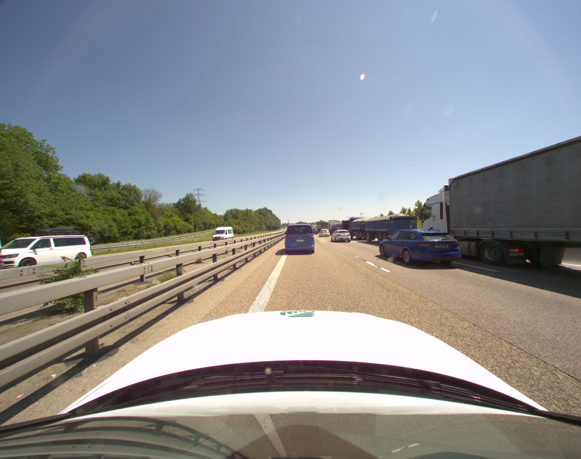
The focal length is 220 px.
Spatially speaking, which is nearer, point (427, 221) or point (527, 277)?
point (527, 277)

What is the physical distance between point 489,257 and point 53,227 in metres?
19.7

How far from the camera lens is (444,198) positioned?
1146cm

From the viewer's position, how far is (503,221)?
816cm

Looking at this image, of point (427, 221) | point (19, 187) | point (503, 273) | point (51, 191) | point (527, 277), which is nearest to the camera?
point (527, 277)

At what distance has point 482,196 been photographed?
9.09 m

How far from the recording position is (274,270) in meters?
8.18

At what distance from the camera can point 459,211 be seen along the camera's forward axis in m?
10.4

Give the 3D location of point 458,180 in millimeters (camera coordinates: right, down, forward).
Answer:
(7850, -2239, 10392)

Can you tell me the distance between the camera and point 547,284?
552 centimetres

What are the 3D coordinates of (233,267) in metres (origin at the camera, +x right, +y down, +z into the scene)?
(-2.45, 1.57, 8.68)

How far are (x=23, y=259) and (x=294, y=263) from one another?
37.7ft

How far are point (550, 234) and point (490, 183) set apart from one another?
281 centimetres

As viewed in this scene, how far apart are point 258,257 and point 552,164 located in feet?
39.0

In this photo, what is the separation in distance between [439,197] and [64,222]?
54404 millimetres

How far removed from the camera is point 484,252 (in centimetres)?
903

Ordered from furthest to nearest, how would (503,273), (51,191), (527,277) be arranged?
(51,191)
(503,273)
(527,277)

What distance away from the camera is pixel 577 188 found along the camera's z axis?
19.6 ft

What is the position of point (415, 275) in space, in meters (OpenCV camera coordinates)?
(3.86, 1.48, 6.94)

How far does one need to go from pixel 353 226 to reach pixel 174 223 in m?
63.8

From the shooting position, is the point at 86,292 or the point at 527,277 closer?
the point at 86,292

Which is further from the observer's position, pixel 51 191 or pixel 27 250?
pixel 51 191

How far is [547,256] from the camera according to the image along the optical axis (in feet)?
22.2
